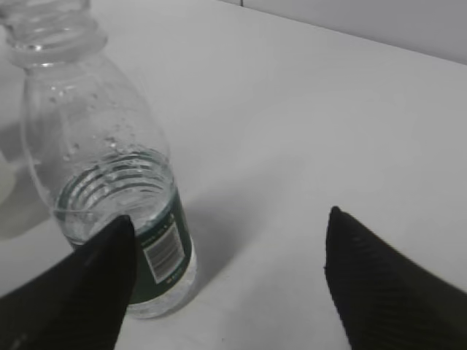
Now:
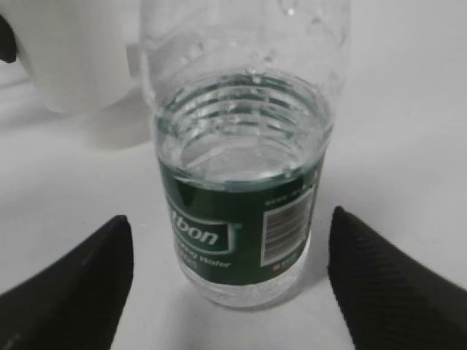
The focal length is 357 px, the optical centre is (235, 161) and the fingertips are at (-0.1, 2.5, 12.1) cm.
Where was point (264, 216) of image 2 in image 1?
[144, 252]
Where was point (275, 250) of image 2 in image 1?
[163, 270]
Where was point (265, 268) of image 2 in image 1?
[160, 284]
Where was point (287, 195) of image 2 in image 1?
[155, 235]
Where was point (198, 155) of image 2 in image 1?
[96, 221]
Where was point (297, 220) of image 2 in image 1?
[171, 246]
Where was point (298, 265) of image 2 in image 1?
[190, 272]
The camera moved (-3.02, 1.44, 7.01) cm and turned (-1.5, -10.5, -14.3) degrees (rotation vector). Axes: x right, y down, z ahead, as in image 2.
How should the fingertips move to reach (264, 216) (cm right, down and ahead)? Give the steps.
Same point in image 1: (144, 252)
Lens distortion: small
Without the rotation = (144, 252) rotated by (1.5, 10.5, 14.3) degrees = (193, 223)
Shift in x = 193 - 264 = -71 px
Pixels from centre = 193 - 235 = -42 px
Depth = (focal length × move right - pixels from centre × move ahead) / shift = (357 × (-3.02) - (-42) × 7.01) / (-71) = (-1078.14 - (-294.42)) / (-71) = -783.72 / (-71) = 11.0 cm
Right of the camera = (x - centre x) × depth / focal length = (264 - 235) × 11.0 / 357 = 0.9 cm
Down from the camera = (y - centre y) × depth / focal length = (216 - 161) × 11.0 / 357 = 1.7 cm
Offset = (right, down, depth) - fingertips = (0.9, 1.7, 11.0) - (-0.1, 2.5, 12.1) = (1.0, -0.8, -1.1) cm
Would the fingertips close on that exact spot? maybe
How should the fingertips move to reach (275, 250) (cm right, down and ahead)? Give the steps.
Same point in image 1: (163, 270)
Lens distortion: small
Without the rotation = (163, 270) rotated by (1.5, 10.5, 14.3) degrees = (206, 245)
Shift in x = 206 - 275 = -69 px
Pixels from centre = 206 - 235 = -29 px
Depth = (focal length × move right - pixels from centre × move ahead) / shift = (357 × (-3.02) - (-29) × 7.01) / (-69) = (-1078.14 - (-203.29)) / (-69) = -874.85 / (-69) = 12.7 cm
Right of the camera = (x - centre x) × depth / focal length = (275 - 235) × 12.7 / 357 = 1.4 cm
Down from the camera = (y - centre y) × depth / focal length = (250 - 161) × 12.7 / 357 = 3.2 cm
Offset = (right, down, depth) - fingertips = (1.4, 3.2, 12.7) - (-0.1, 2.5, 12.1) = (1.5, 0.7, 0.6) cm
Would the fingertips close on that exact spot? yes
